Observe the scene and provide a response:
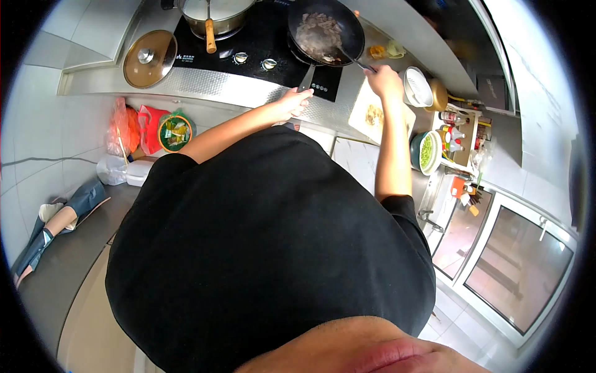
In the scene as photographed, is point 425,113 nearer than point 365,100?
No

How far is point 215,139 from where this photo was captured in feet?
1.187

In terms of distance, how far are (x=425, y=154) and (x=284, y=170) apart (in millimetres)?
1041

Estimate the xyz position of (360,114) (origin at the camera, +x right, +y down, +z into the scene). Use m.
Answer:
(0.313, -0.307, 0.781)

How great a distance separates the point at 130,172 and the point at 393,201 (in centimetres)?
142.7

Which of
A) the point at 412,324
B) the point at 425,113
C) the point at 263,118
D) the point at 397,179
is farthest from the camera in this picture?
the point at 425,113

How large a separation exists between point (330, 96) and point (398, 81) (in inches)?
15.16

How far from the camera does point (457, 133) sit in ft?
2.883

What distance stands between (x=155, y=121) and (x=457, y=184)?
2056mm

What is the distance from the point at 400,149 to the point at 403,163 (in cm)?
3.2

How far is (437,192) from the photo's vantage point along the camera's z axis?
3.641 ft

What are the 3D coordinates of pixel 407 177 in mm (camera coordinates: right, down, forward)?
(268, -12, 383)

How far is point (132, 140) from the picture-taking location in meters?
0.914

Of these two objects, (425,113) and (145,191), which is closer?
(145,191)

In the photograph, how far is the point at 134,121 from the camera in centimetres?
85.7

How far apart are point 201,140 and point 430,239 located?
60.60 inches

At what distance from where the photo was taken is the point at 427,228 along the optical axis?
1.118 meters

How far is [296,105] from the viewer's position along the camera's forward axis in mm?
502

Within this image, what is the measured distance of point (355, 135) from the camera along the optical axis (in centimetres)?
81.7

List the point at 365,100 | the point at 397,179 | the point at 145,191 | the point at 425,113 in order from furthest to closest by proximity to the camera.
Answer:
1. the point at 425,113
2. the point at 365,100
3. the point at 397,179
4. the point at 145,191

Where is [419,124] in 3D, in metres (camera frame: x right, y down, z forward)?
(0.760, -0.345, 0.912)

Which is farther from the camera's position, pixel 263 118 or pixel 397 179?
pixel 263 118

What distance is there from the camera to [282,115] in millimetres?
482
